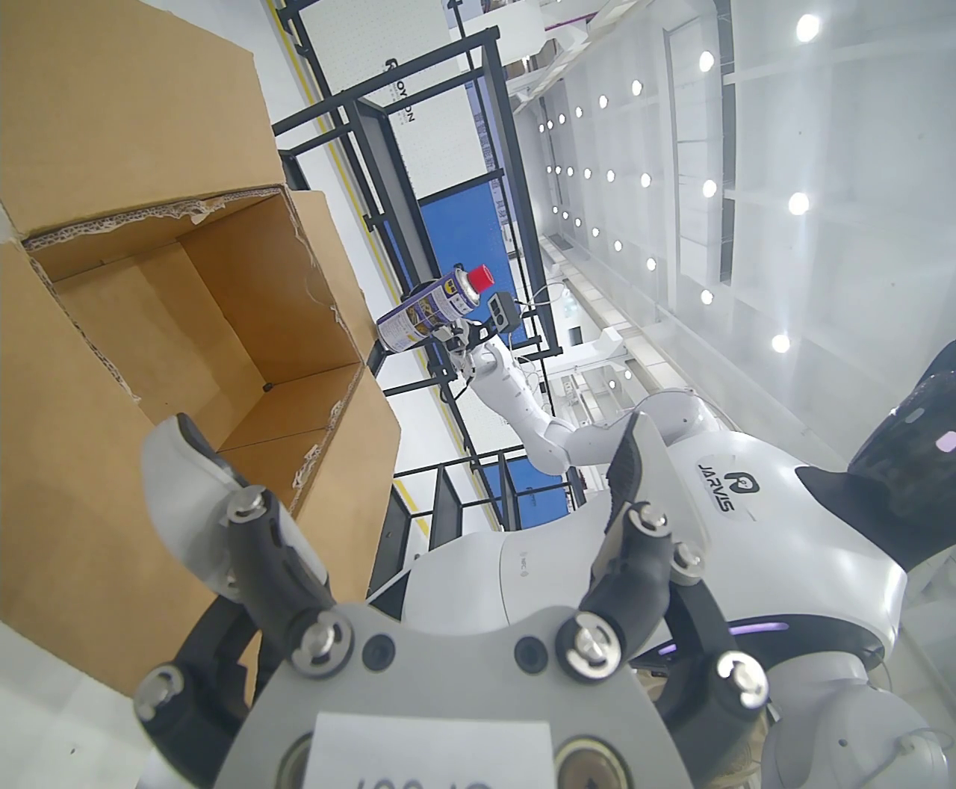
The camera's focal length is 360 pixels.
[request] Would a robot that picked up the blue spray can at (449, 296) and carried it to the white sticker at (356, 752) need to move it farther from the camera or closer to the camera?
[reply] closer
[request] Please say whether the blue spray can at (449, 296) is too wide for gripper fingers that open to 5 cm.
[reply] yes
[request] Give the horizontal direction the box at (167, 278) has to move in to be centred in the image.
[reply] right
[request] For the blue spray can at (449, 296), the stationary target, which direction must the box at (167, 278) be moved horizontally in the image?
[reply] right
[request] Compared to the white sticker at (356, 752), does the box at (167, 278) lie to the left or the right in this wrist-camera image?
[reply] left
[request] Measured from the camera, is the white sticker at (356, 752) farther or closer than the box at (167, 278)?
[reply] closer
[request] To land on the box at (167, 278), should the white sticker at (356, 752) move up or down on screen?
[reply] up
